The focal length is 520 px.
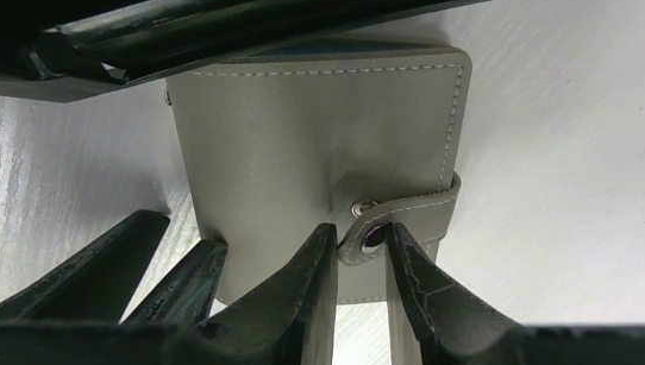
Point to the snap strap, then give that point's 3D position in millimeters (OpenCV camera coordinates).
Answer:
(405, 206), at (25, 7, 154)

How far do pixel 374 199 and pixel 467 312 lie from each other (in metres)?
0.074

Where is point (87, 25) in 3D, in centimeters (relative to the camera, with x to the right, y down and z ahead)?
(-3.7, -2.5, 8.5)

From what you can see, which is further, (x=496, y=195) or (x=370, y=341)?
(x=370, y=341)

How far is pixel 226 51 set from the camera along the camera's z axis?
0.336 feet

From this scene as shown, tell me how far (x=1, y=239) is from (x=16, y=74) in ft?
0.386

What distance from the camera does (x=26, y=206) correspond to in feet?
0.552

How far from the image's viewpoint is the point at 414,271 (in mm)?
102

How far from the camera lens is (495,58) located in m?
0.146

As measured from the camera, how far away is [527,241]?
0.680 feet

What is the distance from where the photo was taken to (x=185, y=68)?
10.5 centimetres

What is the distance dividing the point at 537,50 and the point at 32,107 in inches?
5.59

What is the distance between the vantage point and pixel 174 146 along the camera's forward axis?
0.157 meters

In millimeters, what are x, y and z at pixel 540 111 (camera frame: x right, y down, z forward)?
(71, -23, 161)

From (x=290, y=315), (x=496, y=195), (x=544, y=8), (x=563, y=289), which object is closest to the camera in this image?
(x=290, y=315)

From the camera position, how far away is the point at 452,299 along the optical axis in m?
0.089

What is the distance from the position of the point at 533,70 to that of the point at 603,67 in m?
0.023

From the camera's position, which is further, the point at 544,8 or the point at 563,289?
the point at 563,289
